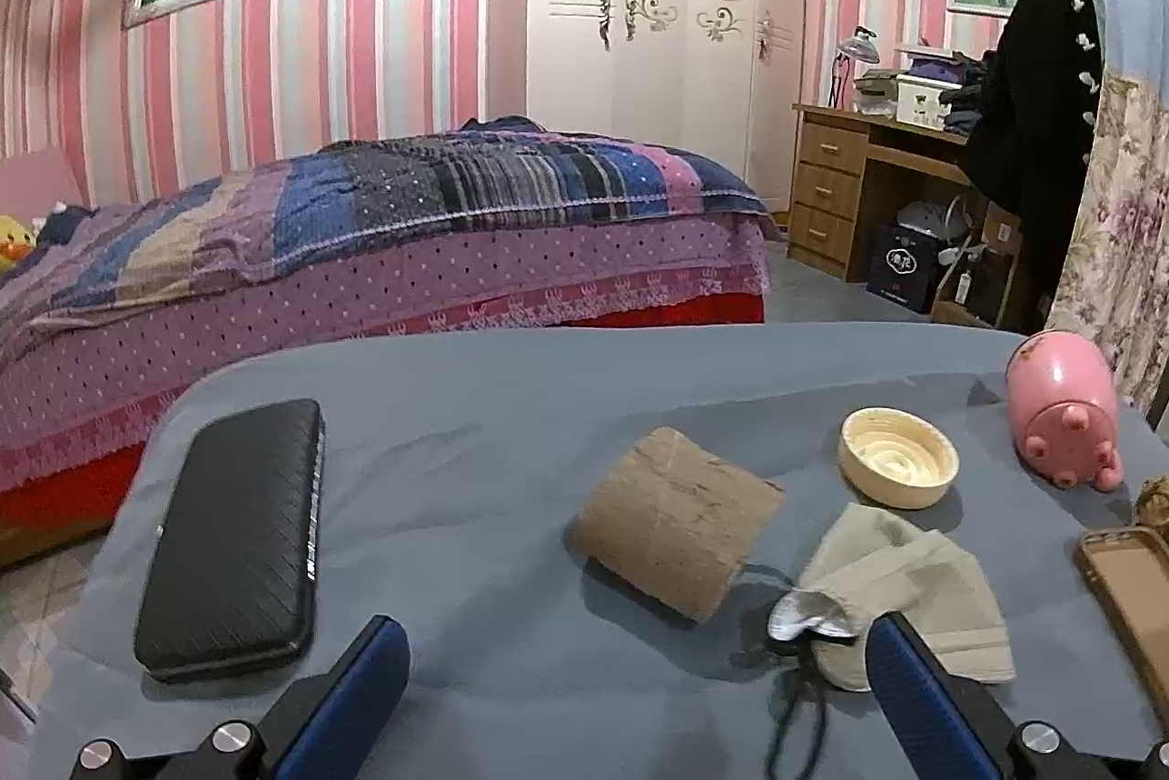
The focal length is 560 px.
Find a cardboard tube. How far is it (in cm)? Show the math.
Pixel: (676, 535)
Opposite edges: (604, 477), (745, 562)
Size in pixels = sqrt((745 - 604)^2 + (562 - 477)^2) = 165 px
Real size ≈ 5.5 cm
Depth = focal length * real size / size in pixels = 560 * 5.5 / 165 = 18.7 cm
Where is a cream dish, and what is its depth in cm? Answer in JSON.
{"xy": [896, 457], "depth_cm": 25.8}
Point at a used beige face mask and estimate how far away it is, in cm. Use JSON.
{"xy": [903, 589], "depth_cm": 17.5}
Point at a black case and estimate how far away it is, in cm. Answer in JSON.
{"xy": [233, 535], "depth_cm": 18.3}
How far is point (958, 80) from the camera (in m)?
1.569
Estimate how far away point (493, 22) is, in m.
2.074
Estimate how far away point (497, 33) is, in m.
2.080
